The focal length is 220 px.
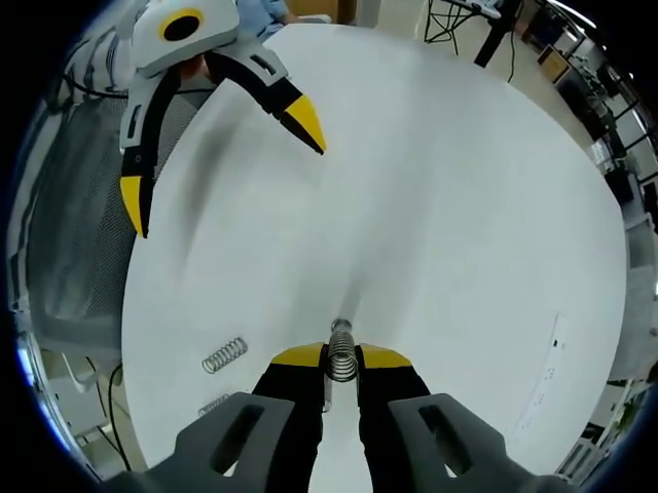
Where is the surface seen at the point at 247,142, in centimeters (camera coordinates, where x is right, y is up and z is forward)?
(-9.9, 11.9, 20.2)

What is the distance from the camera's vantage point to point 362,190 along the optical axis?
194 millimetres

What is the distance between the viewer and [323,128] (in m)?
0.205

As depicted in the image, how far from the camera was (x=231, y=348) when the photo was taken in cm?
16.8

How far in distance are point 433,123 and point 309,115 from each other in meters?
0.161

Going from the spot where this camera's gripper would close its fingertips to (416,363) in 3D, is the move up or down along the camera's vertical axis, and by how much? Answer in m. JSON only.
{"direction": "down", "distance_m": 0.041}

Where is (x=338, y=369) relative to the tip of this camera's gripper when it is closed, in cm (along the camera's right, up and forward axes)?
(-0.4, 0.3, -2.8)

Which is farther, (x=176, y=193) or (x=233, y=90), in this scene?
(x=233, y=90)

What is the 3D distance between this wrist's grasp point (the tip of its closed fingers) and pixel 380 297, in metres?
0.067

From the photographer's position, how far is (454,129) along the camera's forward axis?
21.1 centimetres

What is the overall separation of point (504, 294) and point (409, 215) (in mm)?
138

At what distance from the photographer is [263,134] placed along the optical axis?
204 millimetres

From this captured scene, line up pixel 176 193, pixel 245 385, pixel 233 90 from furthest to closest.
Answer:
pixel 233 90, pixel 176 193, pixel 245 385

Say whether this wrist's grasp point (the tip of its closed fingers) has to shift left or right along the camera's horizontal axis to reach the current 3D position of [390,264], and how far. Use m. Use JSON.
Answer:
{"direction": "right", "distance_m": 0.041}

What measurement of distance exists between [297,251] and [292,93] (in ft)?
0.423

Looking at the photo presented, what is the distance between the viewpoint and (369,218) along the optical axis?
7.48 inches

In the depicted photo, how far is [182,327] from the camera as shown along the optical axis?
0.171m

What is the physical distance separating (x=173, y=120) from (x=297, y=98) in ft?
0.737

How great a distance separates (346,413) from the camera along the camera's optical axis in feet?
0.530

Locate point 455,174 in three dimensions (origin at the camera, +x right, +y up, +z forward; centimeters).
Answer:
(12.7, 8.3, 20.0)

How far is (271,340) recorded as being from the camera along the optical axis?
172 millimetres

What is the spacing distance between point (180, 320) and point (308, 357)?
0.170 meters

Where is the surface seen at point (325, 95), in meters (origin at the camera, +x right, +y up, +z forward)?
(-0.015, 0.189, 0.214)

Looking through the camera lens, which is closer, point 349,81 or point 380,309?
point 380,309

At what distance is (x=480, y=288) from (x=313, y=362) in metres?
0.181

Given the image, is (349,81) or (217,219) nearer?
(217,219)

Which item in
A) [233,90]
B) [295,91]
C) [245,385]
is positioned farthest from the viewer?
[233,90]
